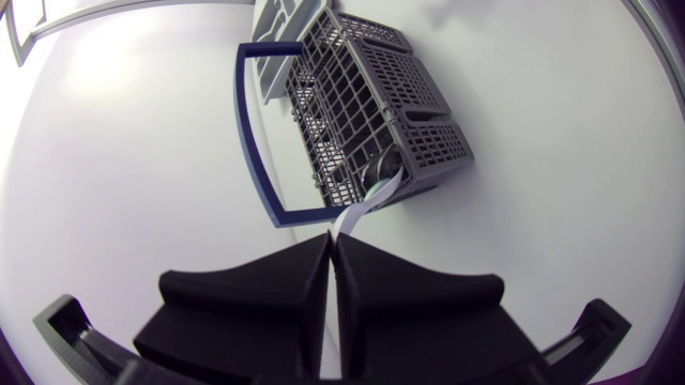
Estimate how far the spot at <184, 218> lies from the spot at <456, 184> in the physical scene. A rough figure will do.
about 69 cm
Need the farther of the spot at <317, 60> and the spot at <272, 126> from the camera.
the spot at <272, 126>
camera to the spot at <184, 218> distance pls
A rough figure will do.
about 61 cm
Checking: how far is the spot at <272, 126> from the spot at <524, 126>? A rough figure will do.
about 72 cm
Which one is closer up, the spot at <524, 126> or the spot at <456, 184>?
the spot at <524, 126>
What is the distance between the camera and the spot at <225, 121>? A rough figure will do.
about 80 cm
